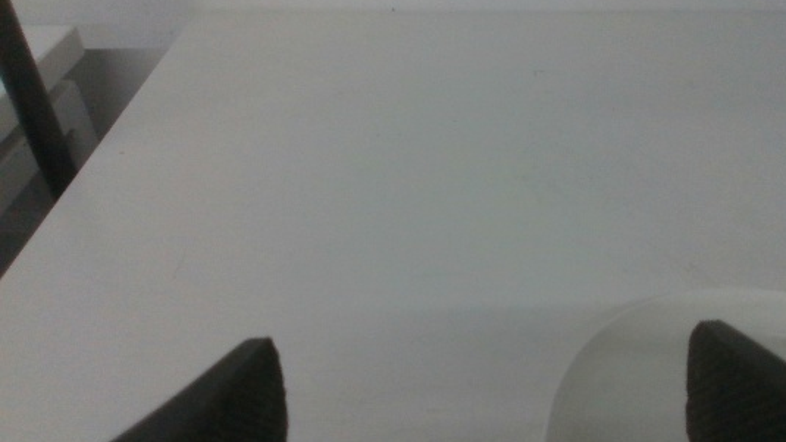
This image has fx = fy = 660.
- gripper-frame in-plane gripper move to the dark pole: Left by 25 centimetres, up by 0 centimetres
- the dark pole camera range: 37 centimetres
